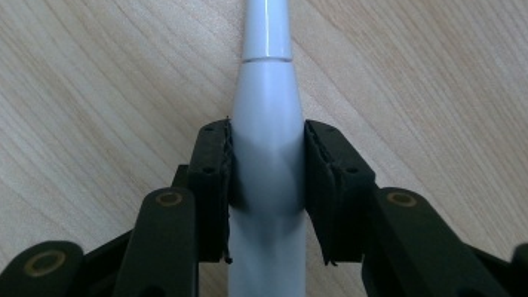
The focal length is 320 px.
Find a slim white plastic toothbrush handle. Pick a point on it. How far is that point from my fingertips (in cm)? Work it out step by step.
Where the fingertips would meet: at (264, 150), depth ≈ 11.2 cm
Slim white plastic toothbrush handle: at (264, 97), depth ≈ 8.7 cm
Forward = object depth − fingertip depth = 8.7 − 11.2 = -2.5 cm
Right of the fingertips ≈ -0.2 cm
Down from the fingertips ≈ -1.6 cm
Distance = √(forward² + right² + down²) = √((-2.5)² + (-0.2)² + (-1.6)²) = 3.0 cm
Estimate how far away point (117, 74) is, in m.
0.110
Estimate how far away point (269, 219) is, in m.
0.091
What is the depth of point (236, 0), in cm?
11.0
